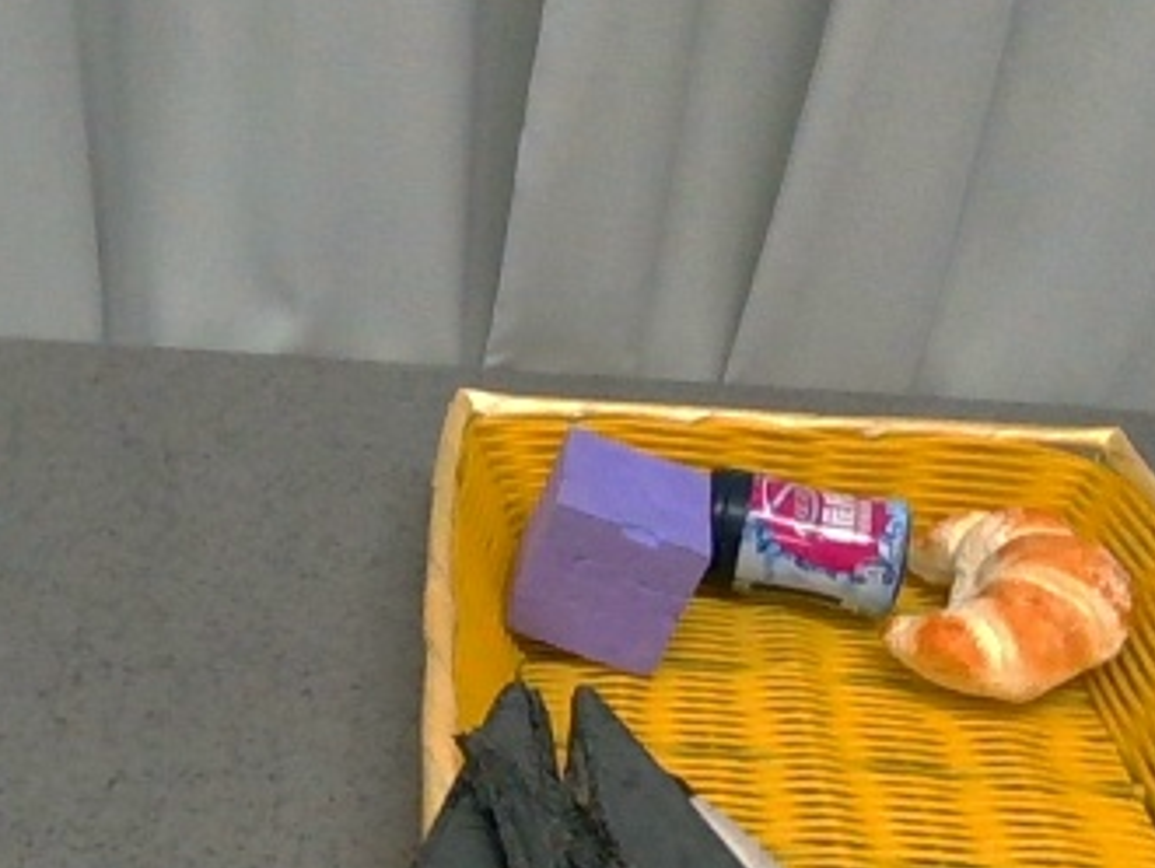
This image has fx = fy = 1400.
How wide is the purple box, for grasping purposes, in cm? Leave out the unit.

6.3

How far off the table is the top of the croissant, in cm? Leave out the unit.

6.0

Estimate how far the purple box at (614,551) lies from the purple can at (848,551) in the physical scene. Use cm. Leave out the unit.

10.5

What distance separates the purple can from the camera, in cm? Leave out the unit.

53.3

